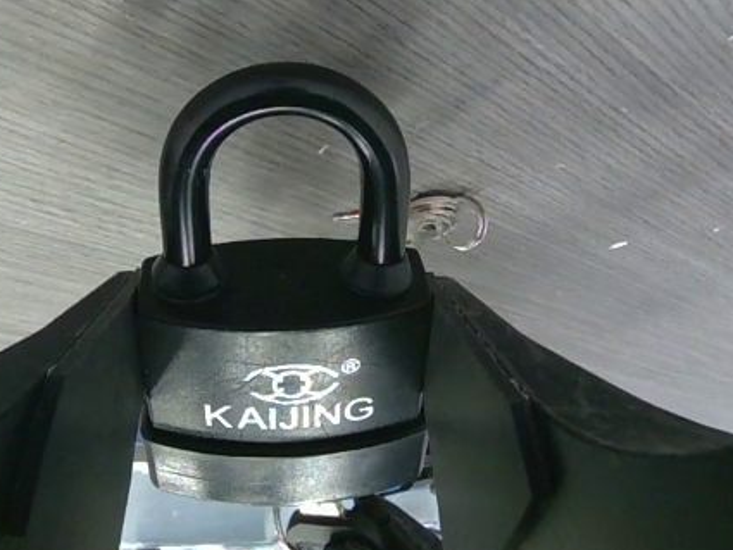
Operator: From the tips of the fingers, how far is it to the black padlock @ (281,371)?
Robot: approximately 3.0 centimeters
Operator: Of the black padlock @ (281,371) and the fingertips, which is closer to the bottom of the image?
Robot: the black padlock @ (281,371)
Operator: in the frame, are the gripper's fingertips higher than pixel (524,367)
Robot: yes
